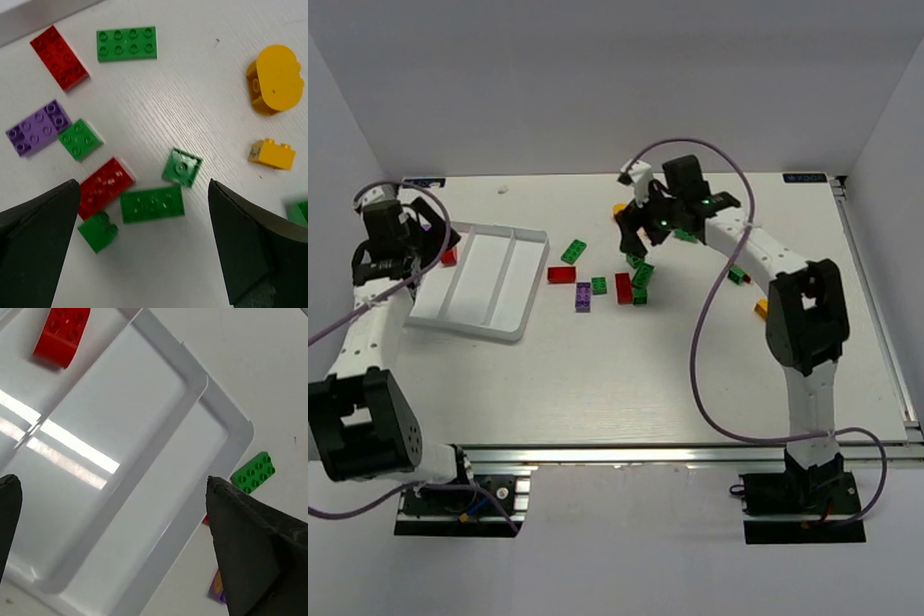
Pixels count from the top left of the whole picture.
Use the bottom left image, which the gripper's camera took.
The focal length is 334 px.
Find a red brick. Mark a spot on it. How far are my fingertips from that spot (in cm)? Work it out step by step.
Where the fingertips would meet: at (112, 483), depth ≈ 14.9 cm
Red brick: at (62, 327), depth ≈ 28.0 cm
Ahead = object depth − fingertip depth = 28.0 − 14.9 = 13.1 cm
Right of the fingertips ≈ -4.7 cm
Down from the fingertips ≈ -11.6 cm
Total distance = √(ahead² + right² + down²) = √(13.1² + (-4.7)² + (-11.6)²) = 18.1 cm
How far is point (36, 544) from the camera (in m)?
0.308
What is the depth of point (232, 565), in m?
0.112
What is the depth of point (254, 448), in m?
0.430
